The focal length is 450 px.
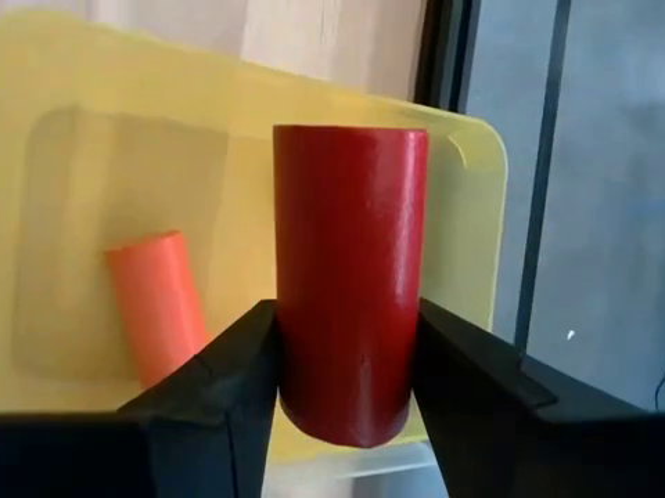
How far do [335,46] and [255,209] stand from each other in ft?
0.300

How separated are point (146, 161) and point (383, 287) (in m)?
0.137

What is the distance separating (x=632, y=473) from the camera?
0.046 metres

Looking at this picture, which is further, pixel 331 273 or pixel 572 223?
pixel 572 223

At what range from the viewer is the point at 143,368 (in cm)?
16.5

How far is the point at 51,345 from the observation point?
16.7cm

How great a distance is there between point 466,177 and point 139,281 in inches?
5.60

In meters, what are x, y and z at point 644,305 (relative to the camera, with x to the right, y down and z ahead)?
(1.354, 0.245, 2.069)

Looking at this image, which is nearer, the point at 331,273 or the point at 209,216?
the point at 331,273

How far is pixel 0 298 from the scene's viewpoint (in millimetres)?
157

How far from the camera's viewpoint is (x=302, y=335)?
0.287 feet

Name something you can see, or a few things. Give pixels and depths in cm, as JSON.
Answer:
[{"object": "yellow bin", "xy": [3, 152], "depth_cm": 15.5}]

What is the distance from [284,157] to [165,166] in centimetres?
12.0

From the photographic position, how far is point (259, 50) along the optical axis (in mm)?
202

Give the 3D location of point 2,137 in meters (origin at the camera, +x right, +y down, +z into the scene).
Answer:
(-0.122, -0.041, 0.154)

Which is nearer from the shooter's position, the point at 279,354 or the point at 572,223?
the point at 279,354

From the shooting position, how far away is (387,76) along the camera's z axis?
23.9 cm

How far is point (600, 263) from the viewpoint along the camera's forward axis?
74.18 inches
